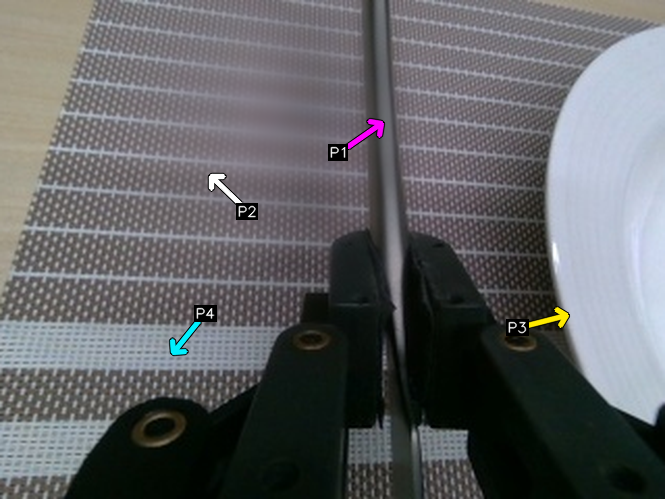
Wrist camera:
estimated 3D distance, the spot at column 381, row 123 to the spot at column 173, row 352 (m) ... 0.08
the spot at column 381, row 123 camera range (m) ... 0.11
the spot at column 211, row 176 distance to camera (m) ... 0.14
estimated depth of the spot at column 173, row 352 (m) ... 0.11
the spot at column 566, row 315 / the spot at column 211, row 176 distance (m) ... 0.10
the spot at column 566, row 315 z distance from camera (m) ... 0.10
